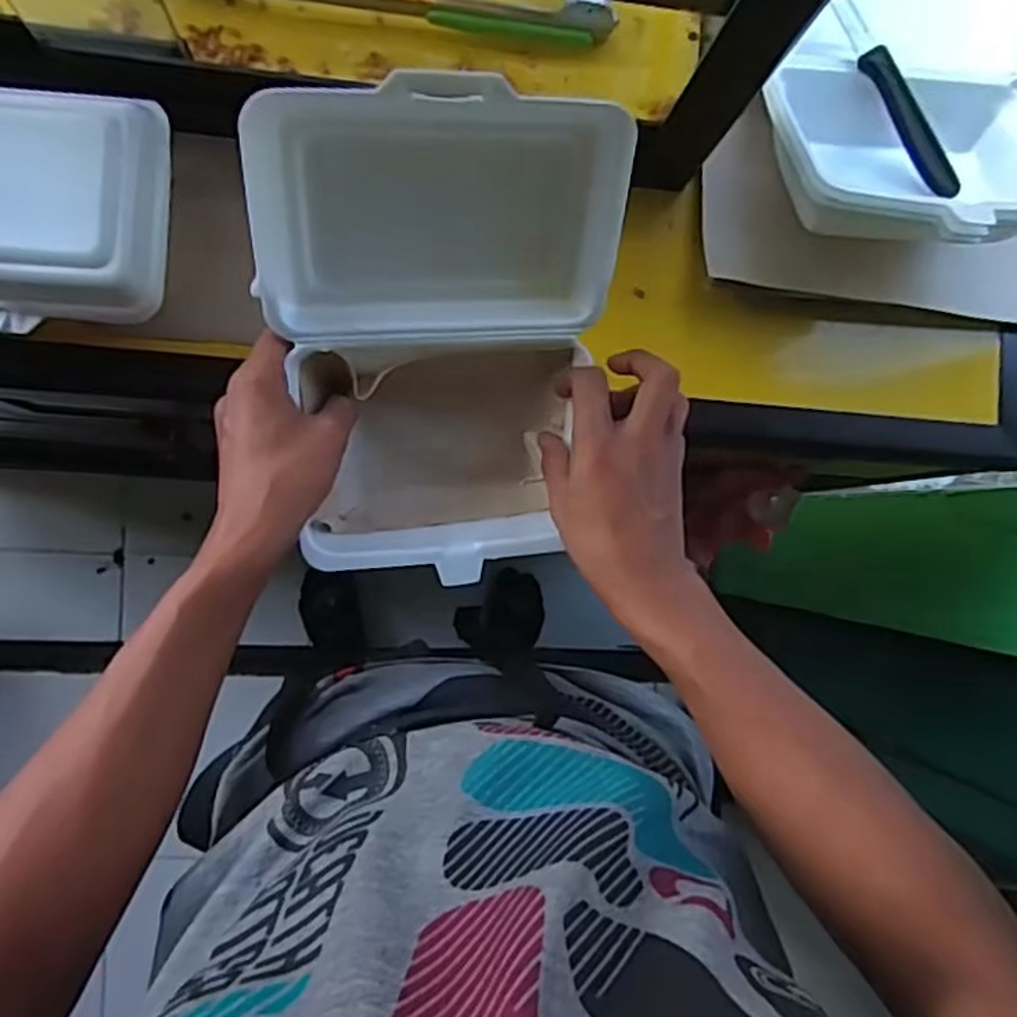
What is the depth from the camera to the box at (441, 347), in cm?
44.9
